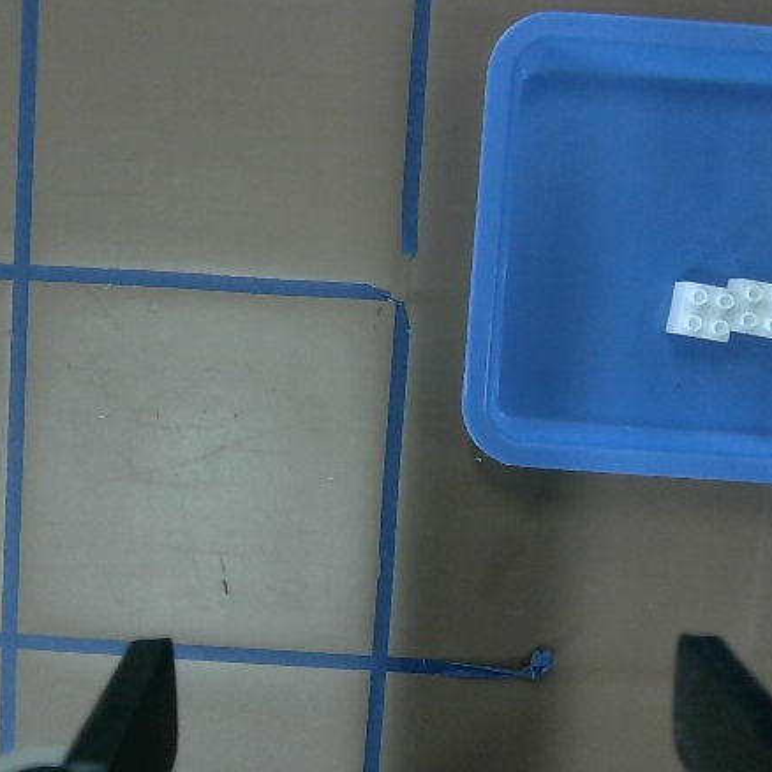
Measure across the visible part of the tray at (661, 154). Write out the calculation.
Real size ≈ 26.2 cm
Edge pixels: (691, 477), (721, 25)
Apparent size = √((721 - 691)² + (477 - 25)²) = 453 px
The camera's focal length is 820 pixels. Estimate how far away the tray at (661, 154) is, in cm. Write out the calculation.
Distance from the camera = focal length · real size / apparent size = 820 · 26.2 / 453 = 47.4 cm
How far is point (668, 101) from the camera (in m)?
0.502
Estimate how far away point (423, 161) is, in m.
0.506
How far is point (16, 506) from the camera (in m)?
0.524
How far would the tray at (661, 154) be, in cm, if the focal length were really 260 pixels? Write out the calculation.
Distance from the camera = focal length · real size / apparent size = 260 · 26.2 / 453 = 15.0 cm
